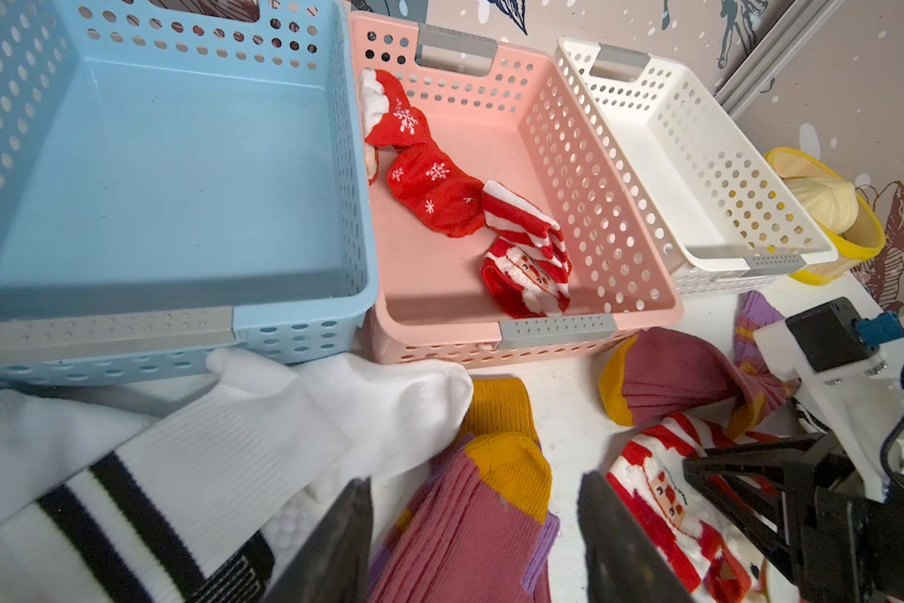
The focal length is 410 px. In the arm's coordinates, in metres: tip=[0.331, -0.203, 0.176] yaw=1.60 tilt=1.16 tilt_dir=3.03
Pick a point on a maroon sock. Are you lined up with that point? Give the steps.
Maroon sock: pixel (459, 546)
Where the gripper would land, going straight down: (373, 554)
Error right in the image ≈ 0.041 m
Error up in the image ≈ 0.003 m
Image right, in the arm's axes = (cos(yaw), sin(yaw)) = (cos(1.60), sin(1.60)) = (-0.029, 1.000)
Image up, in the arm's axes = (-sin(yaw), cos(yaw)) = (-1.000, -0.029)
Move = error right * image right + error up * image up = 0.041 * (-0.029, 1.000) + 0.003 * (-1.000, -0.029) = (-0.004, 0.041) m
Goal = tip + move = (0.331, -0.203) + (-0.004, 0.041) = (0.327, -0.162) m
Distance to move = sqrt((-0.004)^2 + 0.041^2) = 0.041 m
Lined up (within 0.02 m)? 0.041 >= 0.02, so no
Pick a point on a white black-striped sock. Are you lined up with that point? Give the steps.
White black-striped sock: pixel (159, 471)
Where the gripper would land, going straight down: (373, 554)
Error right in the image ≈ -0.106 m
Error up in the image ≈ 0.025 m
Image right, in the arm's axes = (cos(yaw), sin(yaw)) = (cos(1.60), sin(1.60)) = (-0.029, 1.000)
Image up, in the arm's axes = (-sin(yaw), cos(yaw)) = (-1.000, -0.029)
Move = error right * image right + error up * image up = -0.106 * (-0.029, 1.000) + 0.025 * (-1.000, -0.029) = (-0.022, -0.107) m
Goal = tip + move = (0.331, -0.203) + (-0.022, -0.107) = (0.309, -0.310) m
Distance to move = sqrt((-0.022)^2 + (-0.107)^2) = 0.109 m
Lined up (within 0.02 m)? 0.109 >= 0.02, so no
